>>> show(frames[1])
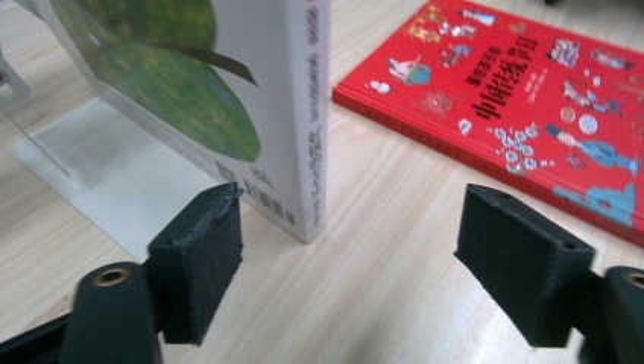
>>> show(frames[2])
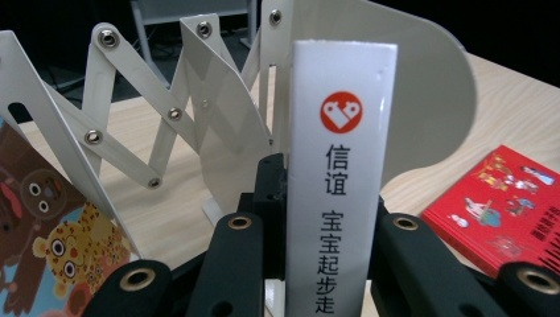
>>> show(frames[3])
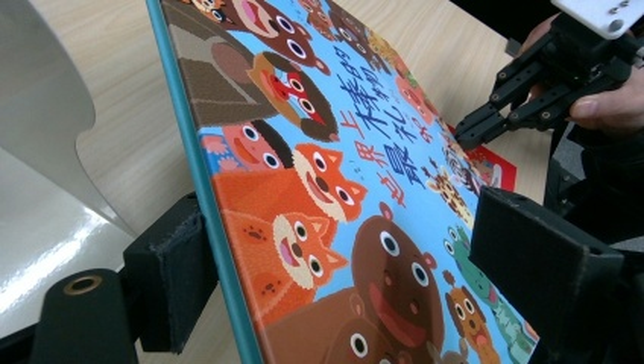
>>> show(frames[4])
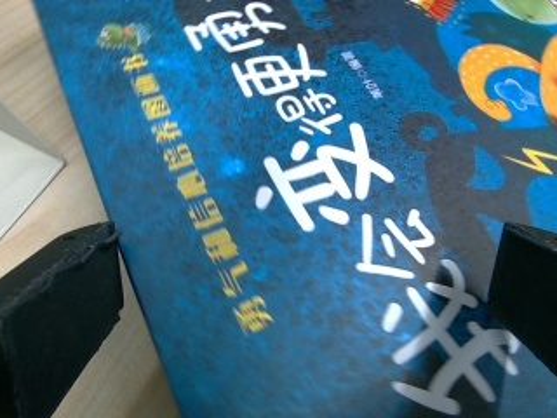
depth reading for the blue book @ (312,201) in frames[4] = 9.9 cm
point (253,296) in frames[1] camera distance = 14.7 cm
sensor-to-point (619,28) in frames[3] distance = 21.1 cm
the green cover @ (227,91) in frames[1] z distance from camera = 10.9 cm
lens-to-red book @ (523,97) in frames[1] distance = 21.4 cm
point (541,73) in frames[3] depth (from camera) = 28.0 cm
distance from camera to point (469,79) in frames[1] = 22.4 cm
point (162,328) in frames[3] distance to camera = 6.5 cm
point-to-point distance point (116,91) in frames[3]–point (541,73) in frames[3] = 34.6 cm
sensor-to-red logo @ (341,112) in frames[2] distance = 5.5 cm
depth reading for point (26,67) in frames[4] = 15.8 cm
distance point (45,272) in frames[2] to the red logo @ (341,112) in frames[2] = 15.6 cm
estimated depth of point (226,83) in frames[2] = 13.9 cm
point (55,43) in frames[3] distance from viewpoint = 8.2 cm
